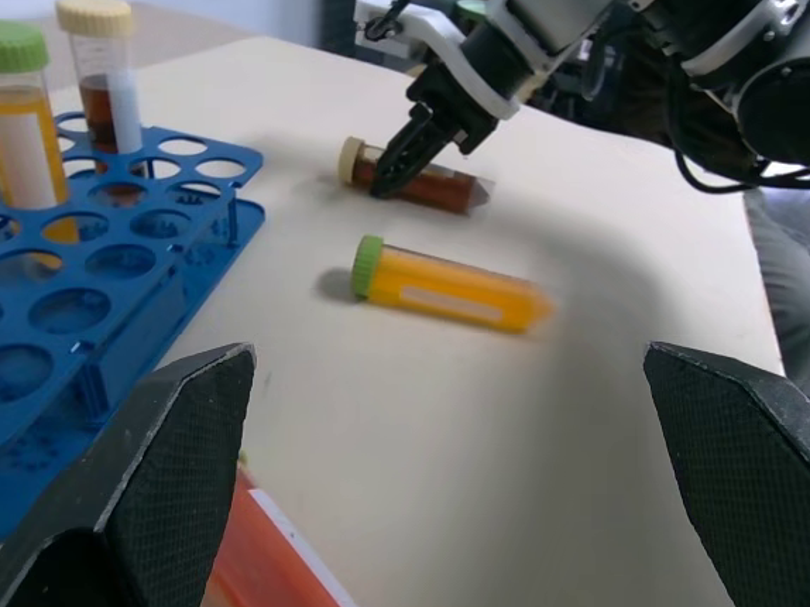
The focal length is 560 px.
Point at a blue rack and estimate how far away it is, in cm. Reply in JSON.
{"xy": [79, 318], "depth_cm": 21.4}
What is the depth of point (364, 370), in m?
0.264
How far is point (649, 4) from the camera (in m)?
0.293
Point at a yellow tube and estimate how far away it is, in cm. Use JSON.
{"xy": [393, 277], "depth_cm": 29.7}
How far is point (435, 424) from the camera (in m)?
0.243
